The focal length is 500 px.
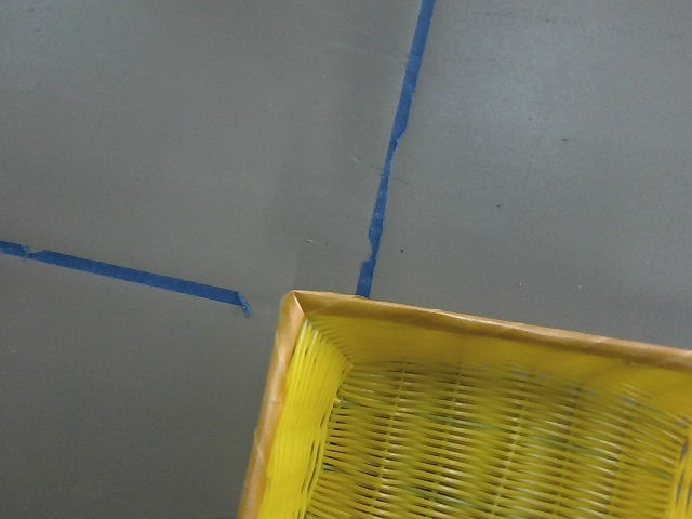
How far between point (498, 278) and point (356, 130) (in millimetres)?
150

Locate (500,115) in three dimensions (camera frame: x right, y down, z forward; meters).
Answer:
(0.110, -0.103, 0.361)

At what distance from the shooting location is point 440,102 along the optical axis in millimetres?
368

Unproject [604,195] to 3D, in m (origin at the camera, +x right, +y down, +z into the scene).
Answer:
(0.177, -0.043, 0.343)

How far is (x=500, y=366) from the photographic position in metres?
0.319

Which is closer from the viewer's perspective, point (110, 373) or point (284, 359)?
point (284, 359)

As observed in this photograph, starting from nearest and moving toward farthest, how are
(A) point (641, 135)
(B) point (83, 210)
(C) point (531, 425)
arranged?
1. (C) point (531, 425)
2. (A) point (641, 135)
3. (B) point (83, 210)

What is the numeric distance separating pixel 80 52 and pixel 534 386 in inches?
17.22

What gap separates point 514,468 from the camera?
0.316 meters

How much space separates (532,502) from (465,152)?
0.773ft

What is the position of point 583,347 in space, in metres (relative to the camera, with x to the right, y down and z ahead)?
(0.127, 0.048, 0.270)

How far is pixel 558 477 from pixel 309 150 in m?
0.278

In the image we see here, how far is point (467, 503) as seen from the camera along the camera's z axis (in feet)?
1.031

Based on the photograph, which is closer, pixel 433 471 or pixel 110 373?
pixel 433 471

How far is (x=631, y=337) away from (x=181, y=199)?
0.333m

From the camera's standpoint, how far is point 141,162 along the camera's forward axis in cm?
39.2

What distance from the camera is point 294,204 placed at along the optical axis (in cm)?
37.1

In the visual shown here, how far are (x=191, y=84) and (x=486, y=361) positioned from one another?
0.997 ft

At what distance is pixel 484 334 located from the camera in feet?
0.908

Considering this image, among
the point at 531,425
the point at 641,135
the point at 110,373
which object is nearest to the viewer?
the point at 531,425

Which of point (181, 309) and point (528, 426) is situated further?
point (181, 309)

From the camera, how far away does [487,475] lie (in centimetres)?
31.6

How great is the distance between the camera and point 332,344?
31.5 cm
